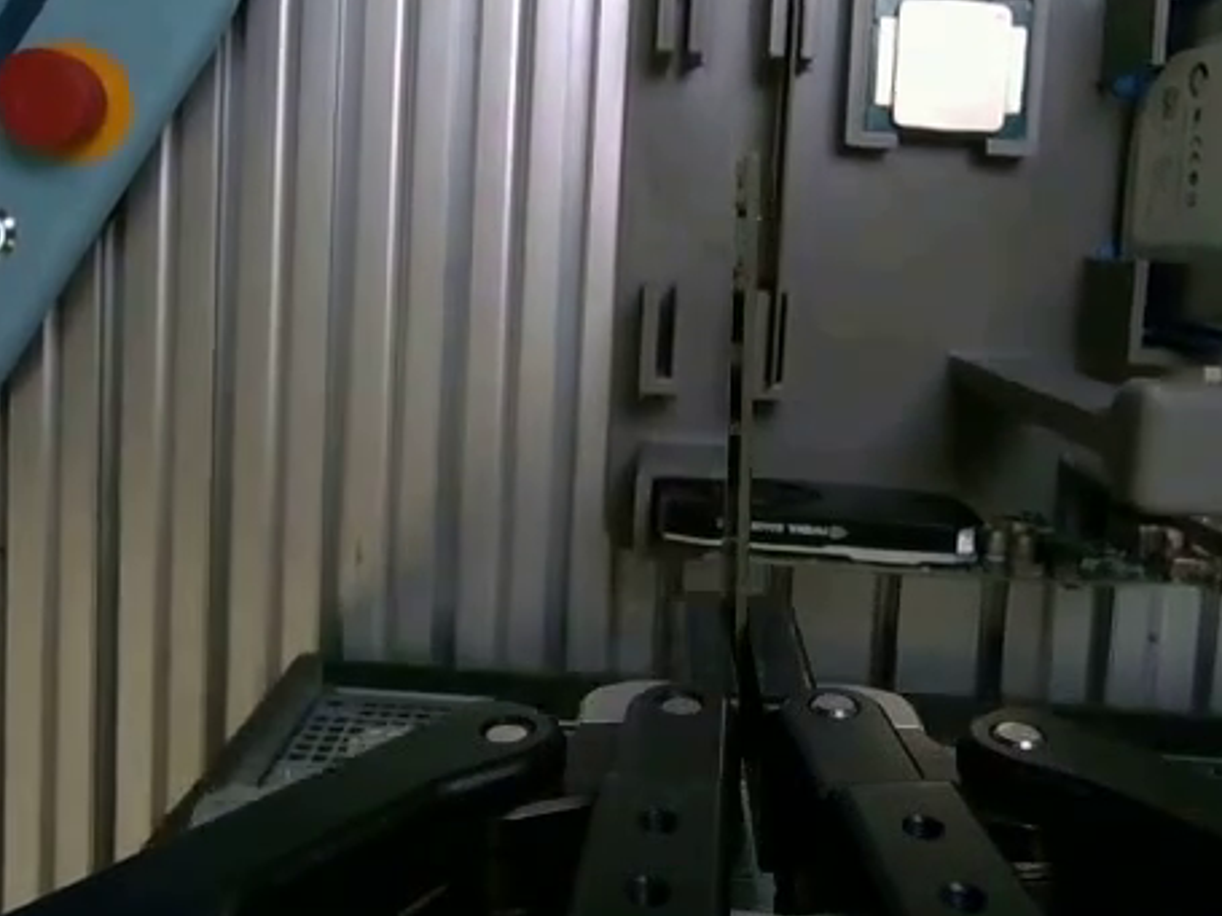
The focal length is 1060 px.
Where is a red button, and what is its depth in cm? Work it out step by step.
Position in the image: (49, 98)
Endpoints: (25, 148), (70, 57)
Apparent span = sqrt((70 - 25)**2 + (148 - 57)**2) = 102 px
Physical span ~ 3.0 cm
Distance from the camera = focal length * physical span / apparent span = 1060 * 3.0 / 102 = 31.2 cm
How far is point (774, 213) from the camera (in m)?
0.355
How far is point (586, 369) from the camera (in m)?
0.370
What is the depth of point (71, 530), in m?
0.369
